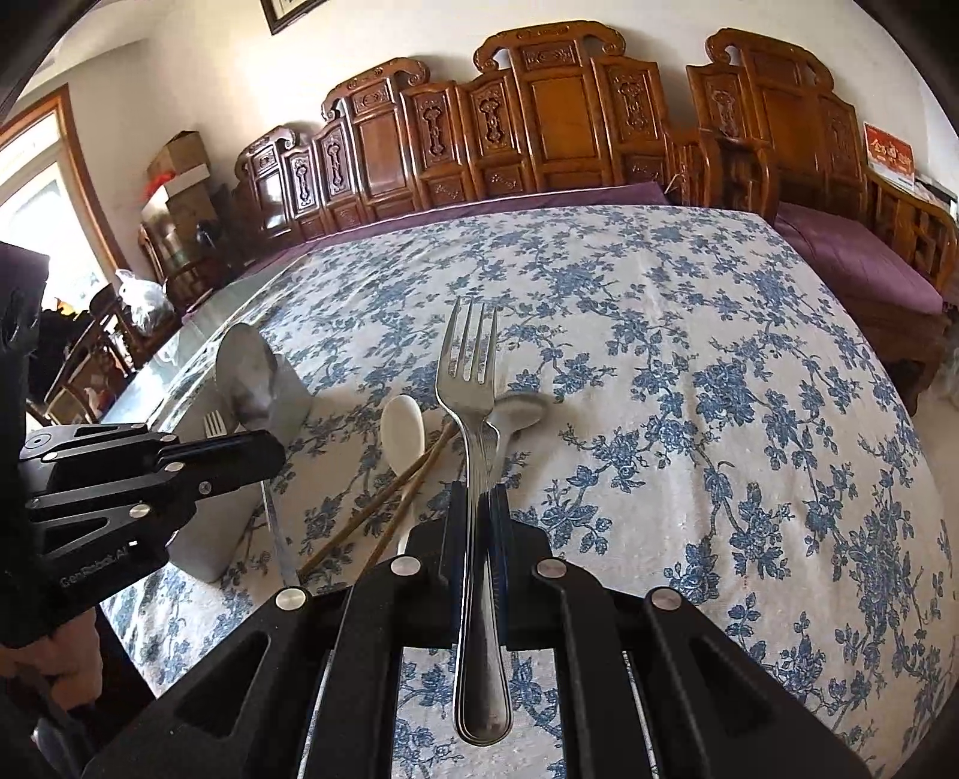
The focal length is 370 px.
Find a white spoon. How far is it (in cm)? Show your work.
Position in the image: (401, 420)
Edges: (402, 395), (402, 472)
Span in pixels = 472 − 395 = 77 px
Actual span ≈ 5.5 cm
Distance = focal length × actual span ÷ span in pixels = 370 × 5.5 ÷ 77 = 26.4 cm
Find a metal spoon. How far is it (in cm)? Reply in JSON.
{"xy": [517, 412], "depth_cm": 25.7}
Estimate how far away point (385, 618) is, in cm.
6.2
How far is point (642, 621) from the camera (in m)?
0.065
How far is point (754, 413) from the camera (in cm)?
20.1
